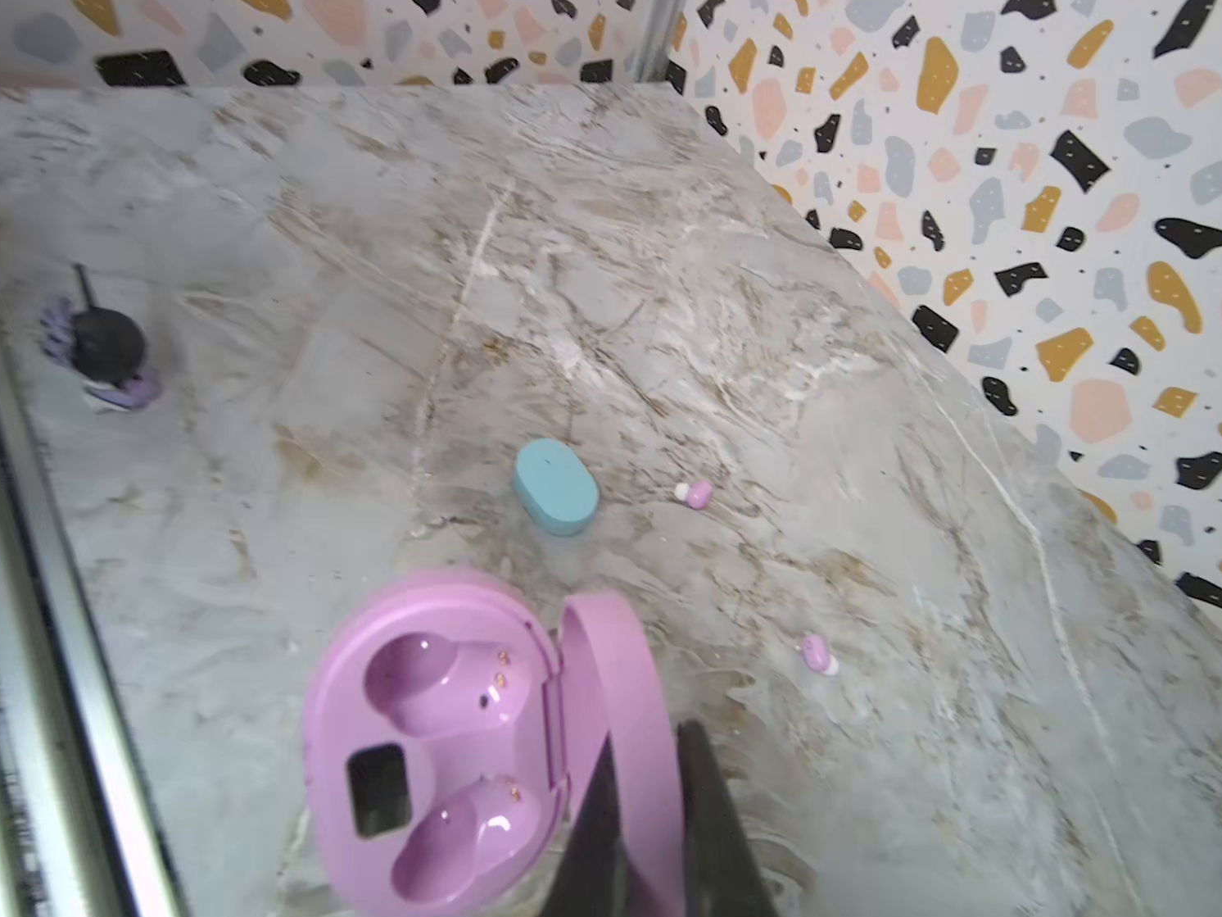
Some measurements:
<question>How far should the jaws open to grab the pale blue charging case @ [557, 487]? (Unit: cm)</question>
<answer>Roughly 4.3 centimeters.</answer>
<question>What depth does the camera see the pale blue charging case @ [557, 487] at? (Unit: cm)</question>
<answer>I'd say 33.6 centimeters.</answer>
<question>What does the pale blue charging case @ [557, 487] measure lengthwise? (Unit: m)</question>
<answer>Around 0.061 meters long.</answer>
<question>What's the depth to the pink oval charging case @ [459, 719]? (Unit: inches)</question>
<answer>It's about 3.6 inches away.</answer>
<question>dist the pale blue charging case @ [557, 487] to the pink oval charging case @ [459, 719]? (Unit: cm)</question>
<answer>Straight line: 24.7 centimeters.</answer>
